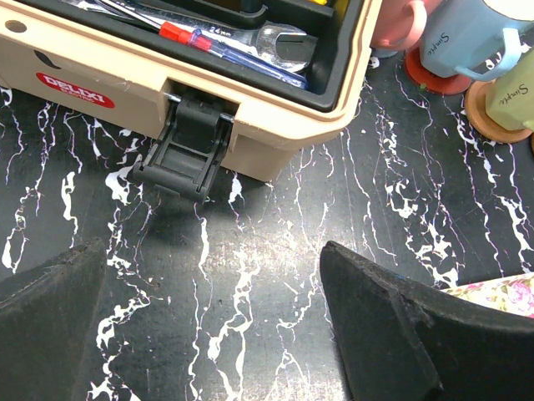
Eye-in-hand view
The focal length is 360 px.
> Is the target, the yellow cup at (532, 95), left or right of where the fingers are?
right
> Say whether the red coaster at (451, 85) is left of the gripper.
no
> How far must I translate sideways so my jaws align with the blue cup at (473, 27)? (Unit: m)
0.260 m right
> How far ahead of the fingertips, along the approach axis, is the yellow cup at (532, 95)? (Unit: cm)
23.9 cm
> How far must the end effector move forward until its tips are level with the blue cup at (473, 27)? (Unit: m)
0.285 m
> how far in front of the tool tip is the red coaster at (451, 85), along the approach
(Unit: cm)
31.3 cm
